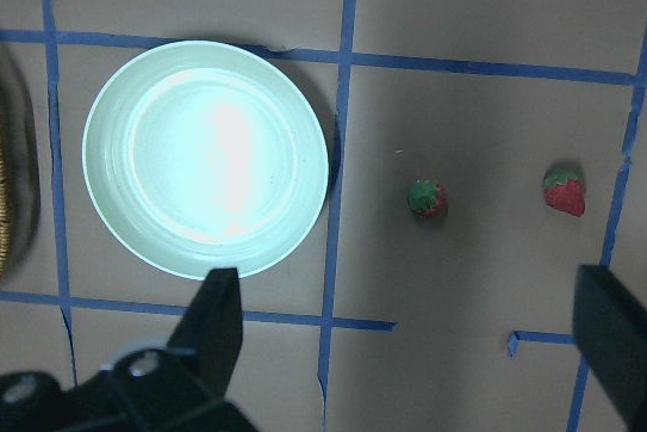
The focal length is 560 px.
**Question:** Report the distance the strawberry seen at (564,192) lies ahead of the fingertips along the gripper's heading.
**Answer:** roughly 0.277 m

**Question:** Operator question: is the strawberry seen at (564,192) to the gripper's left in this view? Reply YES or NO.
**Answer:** NO

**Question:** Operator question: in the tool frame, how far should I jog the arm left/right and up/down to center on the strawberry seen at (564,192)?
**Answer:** right 0.138 m and down 0.054 m

